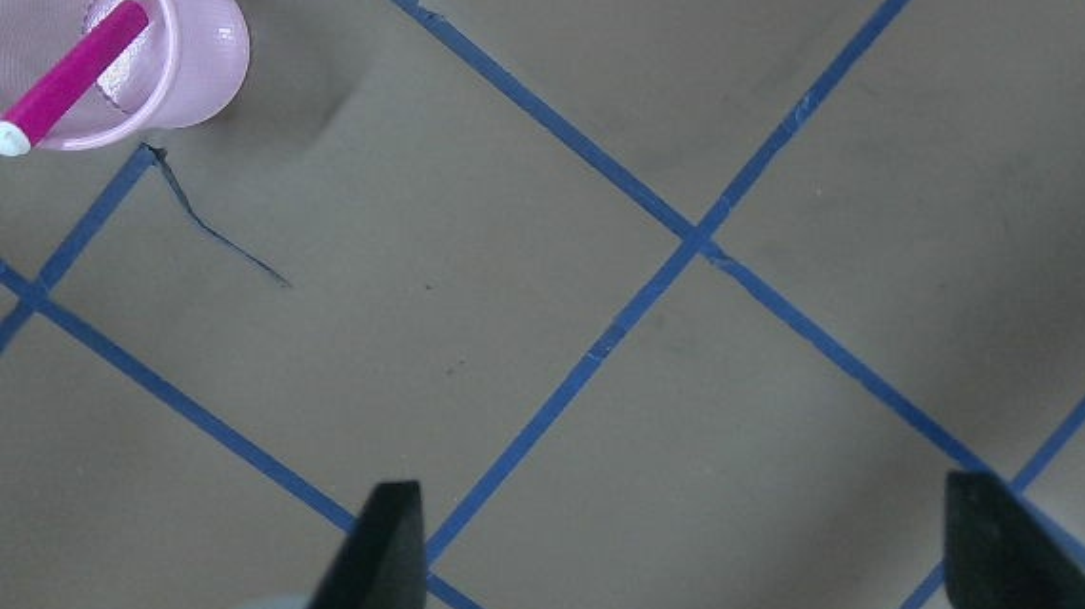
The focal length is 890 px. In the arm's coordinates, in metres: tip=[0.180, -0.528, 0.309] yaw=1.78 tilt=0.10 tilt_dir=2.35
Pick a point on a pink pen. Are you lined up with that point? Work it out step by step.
Pink pen: at (27, 122)
Going straight down, the gripper lands at: (589, 256)
Offset right in the image ~ -0.223 m
Offset up in the image ~ 0.074 m
Image right, in the arm's axes = (cos(yaw), sin(yaw)) = (cos(1.78), sin(1.78)) = (-0.208, 0.978)
Image up, in the arm's axes = (-sin(yaw), cos(yaw)) = (-0.978, -0.208)
Move = offset right * image right + offset up * image up = -0.223 * (-0.208, 0.978) + 0.074 * (-0.978, -0.208) = (-0.026, -0.233) m
Target = tip + move = (0.180, -0.528) + (-0.026, -0.233) = (0.154, -0.761) m
Length of the move = sqrt((-0.026)**2 + (-0.233)**2) = 0.234 m
Lined up (within 0.02 m)? 0.234 >= 0.02, so no
